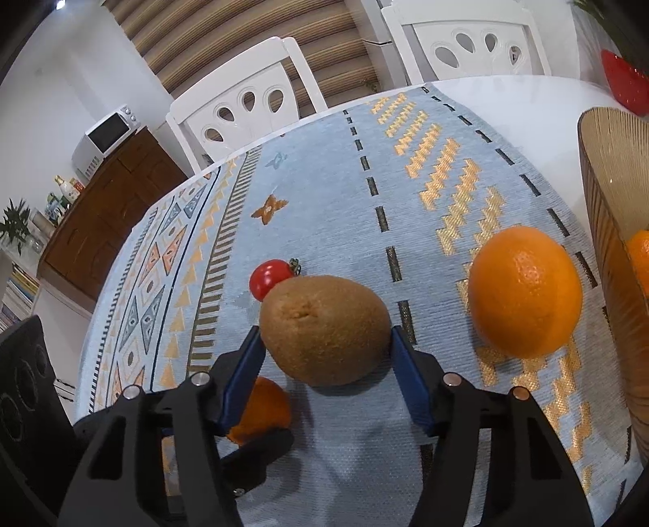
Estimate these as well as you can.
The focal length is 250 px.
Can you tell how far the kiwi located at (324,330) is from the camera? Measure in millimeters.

approximately 89 millimeters

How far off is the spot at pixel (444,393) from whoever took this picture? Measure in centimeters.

approximately 6.8 centimeters

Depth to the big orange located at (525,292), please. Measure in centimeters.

approximately 6.7 centimeters

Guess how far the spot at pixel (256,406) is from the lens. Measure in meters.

approximately 0.101 meters

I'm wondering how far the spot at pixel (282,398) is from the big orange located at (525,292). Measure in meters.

approximately 0.117 meters

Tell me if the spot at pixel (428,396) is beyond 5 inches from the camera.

no

